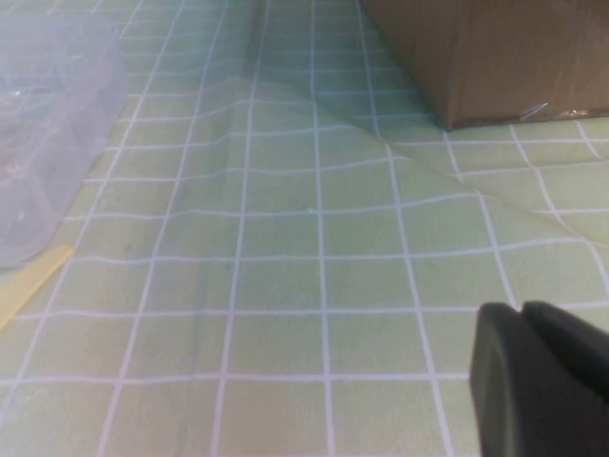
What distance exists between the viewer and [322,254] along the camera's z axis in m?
0.324

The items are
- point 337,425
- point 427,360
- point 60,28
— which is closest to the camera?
point 337,425

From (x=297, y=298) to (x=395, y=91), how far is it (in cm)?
23.7

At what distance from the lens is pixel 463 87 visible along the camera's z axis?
0.396 m

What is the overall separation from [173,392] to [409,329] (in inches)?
4.53

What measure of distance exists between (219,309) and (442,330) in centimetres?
11.2

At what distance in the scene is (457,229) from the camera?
1.087 ft

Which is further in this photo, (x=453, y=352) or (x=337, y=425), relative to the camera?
(x=453, y=352)

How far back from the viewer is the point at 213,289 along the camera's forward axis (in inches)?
12.11

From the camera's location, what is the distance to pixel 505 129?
418mm

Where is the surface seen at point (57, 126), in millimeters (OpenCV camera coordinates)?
(-137, -62, 331)

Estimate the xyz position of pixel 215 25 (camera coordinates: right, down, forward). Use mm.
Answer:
(-82, -211, 582)

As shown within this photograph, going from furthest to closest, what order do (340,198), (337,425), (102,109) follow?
(102,109), (340,198), (337,425)

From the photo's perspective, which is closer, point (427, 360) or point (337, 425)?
point (337, 425)

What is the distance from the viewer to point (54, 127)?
0.329 metres

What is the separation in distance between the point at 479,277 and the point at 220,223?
0.498 feet

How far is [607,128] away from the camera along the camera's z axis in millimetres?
414

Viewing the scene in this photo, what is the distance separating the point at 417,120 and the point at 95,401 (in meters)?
0.297

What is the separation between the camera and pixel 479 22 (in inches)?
14.33

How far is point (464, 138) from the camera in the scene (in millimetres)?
412

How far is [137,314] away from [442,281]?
0.160m

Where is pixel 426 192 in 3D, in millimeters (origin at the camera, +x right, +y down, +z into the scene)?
(81, -26, 357)

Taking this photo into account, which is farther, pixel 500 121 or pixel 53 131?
pixel 500 121
